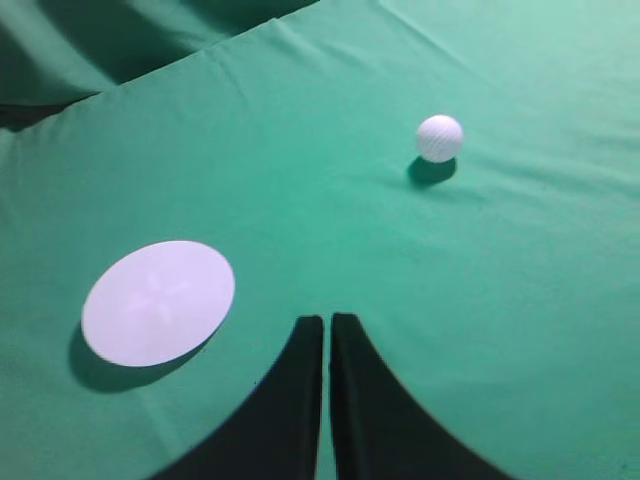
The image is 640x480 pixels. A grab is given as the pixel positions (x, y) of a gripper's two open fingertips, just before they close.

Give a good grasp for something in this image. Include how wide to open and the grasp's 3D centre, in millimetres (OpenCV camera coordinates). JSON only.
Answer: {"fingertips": [[395, 163], [484, 140]], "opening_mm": 78, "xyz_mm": [105, -62, 432]}

